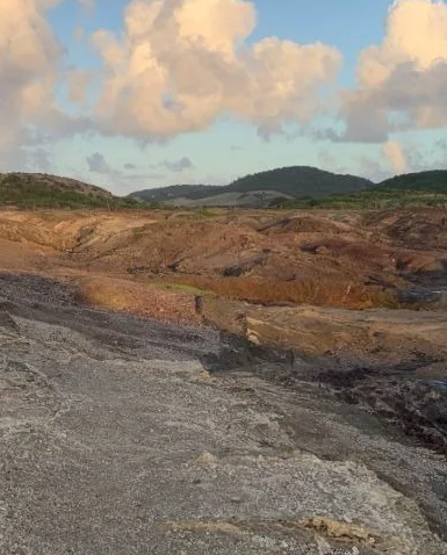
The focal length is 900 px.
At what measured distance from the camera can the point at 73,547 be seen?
12.7 metres

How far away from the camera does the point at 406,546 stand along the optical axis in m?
13.2

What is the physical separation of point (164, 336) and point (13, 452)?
53.5ft

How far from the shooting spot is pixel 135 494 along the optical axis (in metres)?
14.9

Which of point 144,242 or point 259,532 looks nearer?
point 259,532

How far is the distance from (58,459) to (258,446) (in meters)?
4.10

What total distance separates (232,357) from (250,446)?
12.9 metres

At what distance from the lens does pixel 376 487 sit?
52.0ft

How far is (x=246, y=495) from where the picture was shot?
14.7 metres

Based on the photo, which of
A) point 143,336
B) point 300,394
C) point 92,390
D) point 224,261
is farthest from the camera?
point 224,261

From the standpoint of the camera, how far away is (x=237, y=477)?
613 inches

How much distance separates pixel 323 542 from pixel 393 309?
126 ft

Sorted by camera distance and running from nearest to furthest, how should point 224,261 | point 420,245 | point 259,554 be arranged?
point 259,554
point 224,261
point 420,245

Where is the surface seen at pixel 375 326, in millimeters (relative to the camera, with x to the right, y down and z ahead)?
(6289, 2002, 38981)

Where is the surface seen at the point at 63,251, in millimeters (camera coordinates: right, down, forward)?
(-12182, -1950, 67953)

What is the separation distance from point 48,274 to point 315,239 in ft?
88.8

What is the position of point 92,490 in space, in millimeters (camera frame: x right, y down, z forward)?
(-2152, 3442, 14967)

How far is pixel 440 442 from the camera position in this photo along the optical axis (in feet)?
79.7

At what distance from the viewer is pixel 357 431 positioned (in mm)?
22941

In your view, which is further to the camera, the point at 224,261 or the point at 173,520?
the point at 224,261

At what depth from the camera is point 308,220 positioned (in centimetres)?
7446

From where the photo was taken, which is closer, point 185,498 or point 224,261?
point 185,498

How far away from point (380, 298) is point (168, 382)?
3105 cm
